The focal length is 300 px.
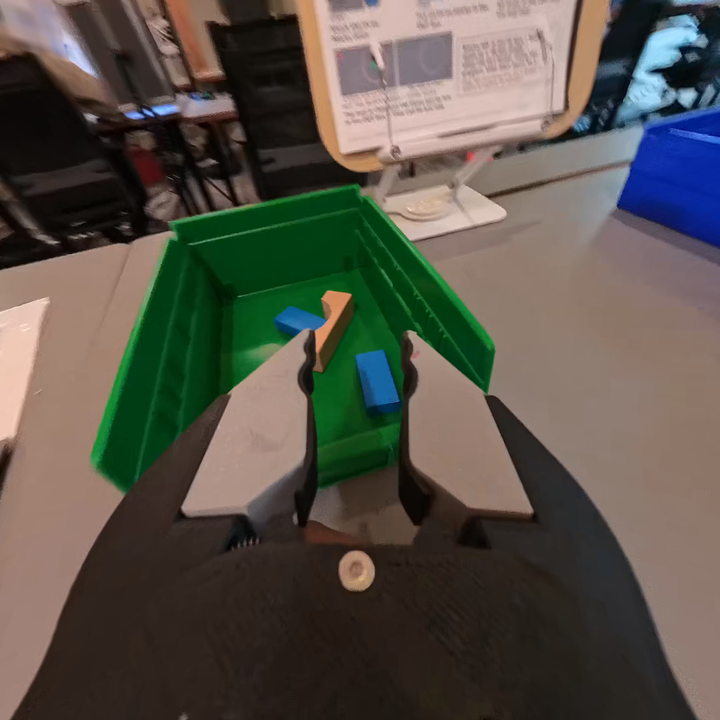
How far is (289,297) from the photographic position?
1.254 feet

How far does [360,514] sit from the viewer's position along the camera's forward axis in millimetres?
211

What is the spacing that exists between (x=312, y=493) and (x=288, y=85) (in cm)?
162.6

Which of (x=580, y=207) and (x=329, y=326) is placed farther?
(x=580, y=207)

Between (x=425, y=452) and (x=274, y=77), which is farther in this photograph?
(x=274, y=77)

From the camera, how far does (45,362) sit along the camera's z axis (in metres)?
0.346

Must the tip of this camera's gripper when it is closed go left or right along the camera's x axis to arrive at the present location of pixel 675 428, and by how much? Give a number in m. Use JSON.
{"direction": "right", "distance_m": 0.242}

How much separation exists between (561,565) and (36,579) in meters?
0.313

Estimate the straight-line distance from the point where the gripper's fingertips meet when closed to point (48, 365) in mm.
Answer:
400

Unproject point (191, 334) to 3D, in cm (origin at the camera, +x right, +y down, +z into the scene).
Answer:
(-15.3, -2.3, 27.4)

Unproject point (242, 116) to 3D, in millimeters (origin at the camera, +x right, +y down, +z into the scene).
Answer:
(-476, -987, 1222)

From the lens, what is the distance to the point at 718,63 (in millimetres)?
2445

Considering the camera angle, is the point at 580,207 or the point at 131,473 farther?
the point at 580,207

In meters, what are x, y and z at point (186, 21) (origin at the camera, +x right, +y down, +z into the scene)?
(-1.859, -3.632, 3.238)

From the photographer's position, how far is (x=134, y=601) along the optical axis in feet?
0.161

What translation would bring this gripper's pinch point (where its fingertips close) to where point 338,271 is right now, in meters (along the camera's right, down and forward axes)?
(-0.028, -0.105, 0.256)

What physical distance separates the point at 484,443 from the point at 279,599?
0.056 m

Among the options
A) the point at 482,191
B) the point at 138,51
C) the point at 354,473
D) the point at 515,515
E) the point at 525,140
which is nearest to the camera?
the point at 515,515

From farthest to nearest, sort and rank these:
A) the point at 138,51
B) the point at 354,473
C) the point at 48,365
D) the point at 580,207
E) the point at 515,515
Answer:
1. the point at 138,51
2. the point at 580,207
3. the point at 48,365
4. the point at 354,473
5. the point at 515,515

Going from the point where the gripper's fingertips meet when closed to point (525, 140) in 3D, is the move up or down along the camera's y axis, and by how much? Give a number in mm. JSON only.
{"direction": "up", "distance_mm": 260}

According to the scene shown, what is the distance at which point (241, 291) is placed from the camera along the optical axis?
39.1 centimetres

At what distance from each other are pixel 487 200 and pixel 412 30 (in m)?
0.275

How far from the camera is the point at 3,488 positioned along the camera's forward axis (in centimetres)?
24.8

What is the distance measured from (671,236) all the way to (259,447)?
0.578 metres

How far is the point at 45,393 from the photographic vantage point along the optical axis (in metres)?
0.313

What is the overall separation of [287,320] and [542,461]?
0.946ft

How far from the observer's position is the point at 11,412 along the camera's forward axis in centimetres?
30.1
